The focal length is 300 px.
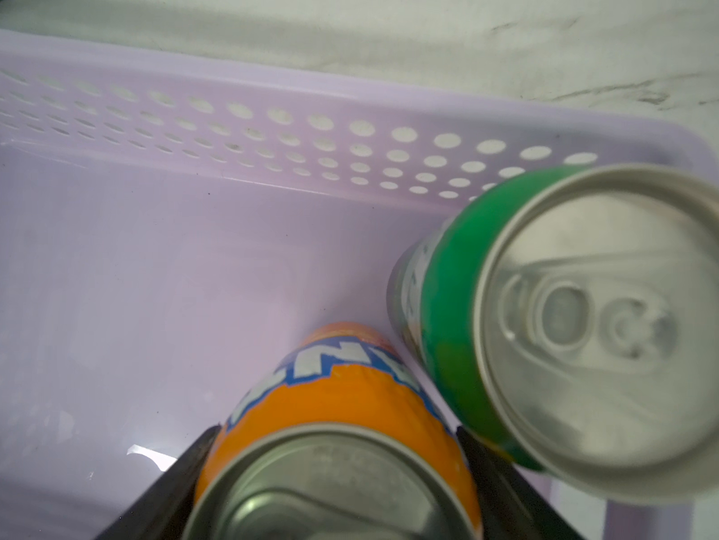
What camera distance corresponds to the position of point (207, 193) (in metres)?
0.171

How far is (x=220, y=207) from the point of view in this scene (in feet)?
0.559

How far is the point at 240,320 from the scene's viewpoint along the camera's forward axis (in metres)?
0.167

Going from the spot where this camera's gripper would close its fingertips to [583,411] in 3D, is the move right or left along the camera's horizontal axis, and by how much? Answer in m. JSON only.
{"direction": "right", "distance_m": 0.045}

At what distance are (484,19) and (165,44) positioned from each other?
190 millimetres

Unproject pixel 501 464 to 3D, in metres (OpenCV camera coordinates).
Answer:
(0.035, 0.045, 0.077)

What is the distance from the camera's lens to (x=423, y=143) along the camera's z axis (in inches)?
4.40

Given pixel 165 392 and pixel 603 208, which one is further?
pixel 165 392

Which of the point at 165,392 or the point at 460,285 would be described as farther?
the point at 165,392

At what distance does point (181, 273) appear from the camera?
0.551 ft

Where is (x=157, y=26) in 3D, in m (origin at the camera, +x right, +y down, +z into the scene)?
(-0.124, -0.139, 0.177)

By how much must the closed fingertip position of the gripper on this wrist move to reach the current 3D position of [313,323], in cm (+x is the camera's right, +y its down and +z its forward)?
(-2.1, -2.3, 7.2)

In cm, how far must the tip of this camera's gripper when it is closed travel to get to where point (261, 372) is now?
8.7

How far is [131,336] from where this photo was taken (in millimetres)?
166

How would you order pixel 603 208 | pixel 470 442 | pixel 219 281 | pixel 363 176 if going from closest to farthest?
pixel 603 208 < pixel 470 442 < pixel 363 176 < pixel 219 281

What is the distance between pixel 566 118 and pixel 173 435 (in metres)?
0.222

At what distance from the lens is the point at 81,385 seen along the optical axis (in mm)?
164

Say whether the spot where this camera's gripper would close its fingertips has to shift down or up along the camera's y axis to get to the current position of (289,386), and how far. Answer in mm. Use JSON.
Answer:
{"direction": "up", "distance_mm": 28}

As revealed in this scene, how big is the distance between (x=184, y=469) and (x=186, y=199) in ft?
0.467

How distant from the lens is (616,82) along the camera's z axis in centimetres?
17.7

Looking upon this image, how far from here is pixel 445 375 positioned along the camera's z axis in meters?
0.066

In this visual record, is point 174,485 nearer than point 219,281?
Yes

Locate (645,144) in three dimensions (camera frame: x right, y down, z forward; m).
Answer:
(0.085, -0.035, 0.094)

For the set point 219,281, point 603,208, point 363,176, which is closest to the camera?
point 603,208

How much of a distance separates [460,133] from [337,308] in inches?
3.99

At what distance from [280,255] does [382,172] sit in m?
0.072
